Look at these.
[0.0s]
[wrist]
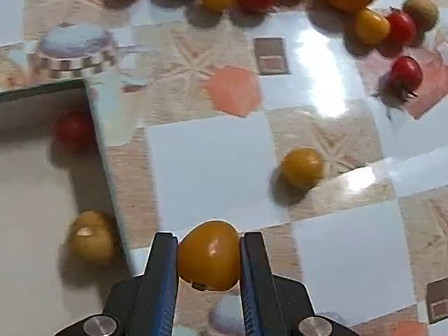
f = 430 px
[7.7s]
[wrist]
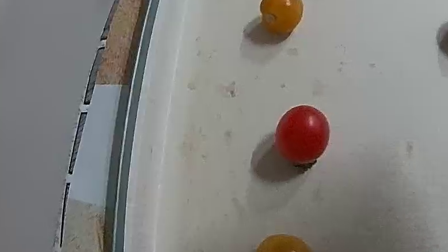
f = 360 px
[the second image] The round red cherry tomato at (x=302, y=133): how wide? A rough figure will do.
2 cm

